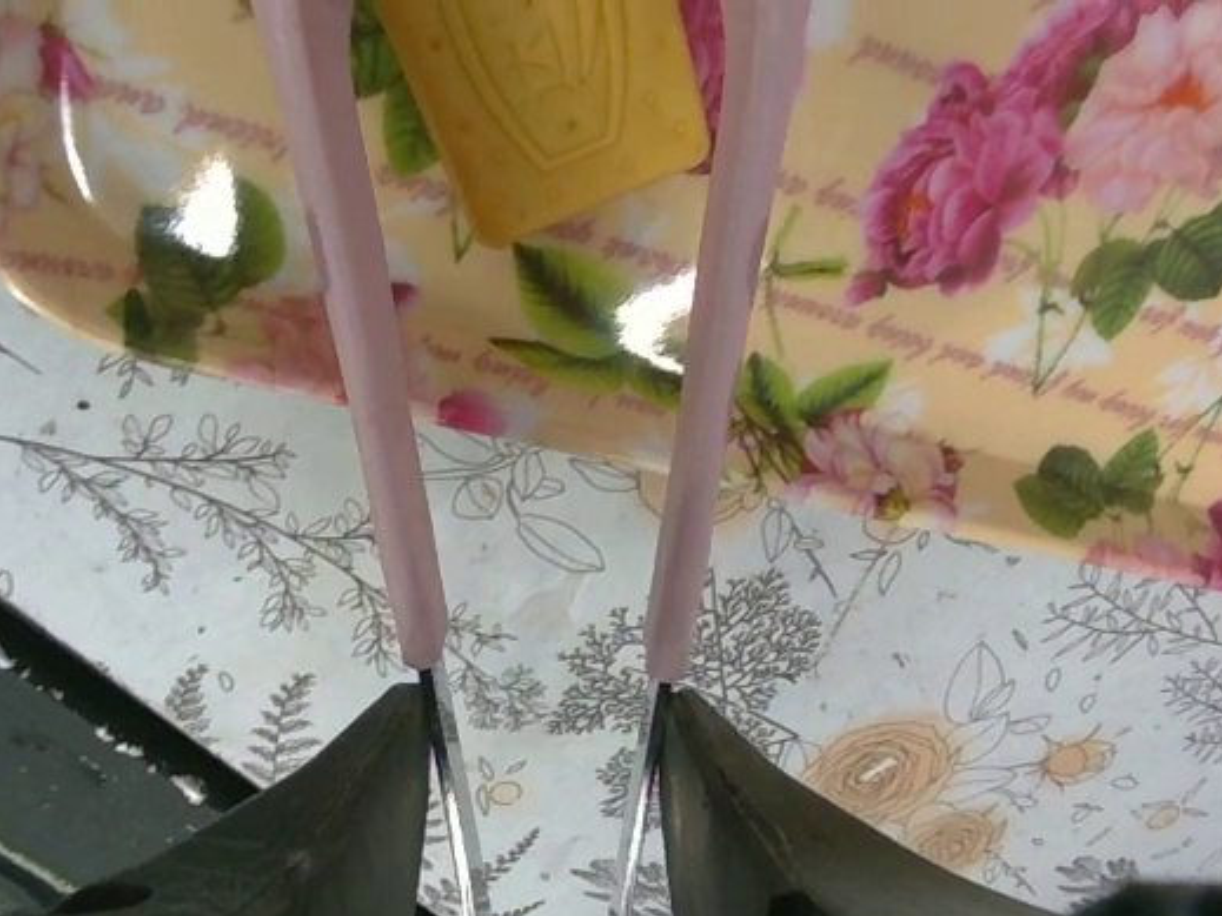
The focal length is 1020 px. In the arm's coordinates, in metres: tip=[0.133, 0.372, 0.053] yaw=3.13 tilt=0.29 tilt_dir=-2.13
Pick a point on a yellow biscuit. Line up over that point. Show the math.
Yellow biscuit: at (549, 81)
Going straight down, the gripper lands at: (505, 529)
Gap right in the image ≈ 0.007 m
Gap up in the image ≈ 0.078 m
Image right, in the arm's axes = (cos(yaw), sin(yaw)) = (cos(3.13), sin(3.13)) = (-1.000, 0.012)
Image up, in the arm's axes = (-sin(yaw), cos(yaw)) = (-0.012, -1.000)
Move = gap right × image right + gap up × image up = 0.007 × (-1.000, 0.012) + 0.078 × (-0.012, -1.000) = (-0.008, -0.078) m
Goal = tip + move = (0.133, 0.372) + (-0.008, -0.078) = (0.125, 0.294) m
Distance to move = √((-0.008)² + (-0.078)²) = 0.078 m
Lined up before the move (within 0.02 m)? 0.078 ≥ 0.02, so no
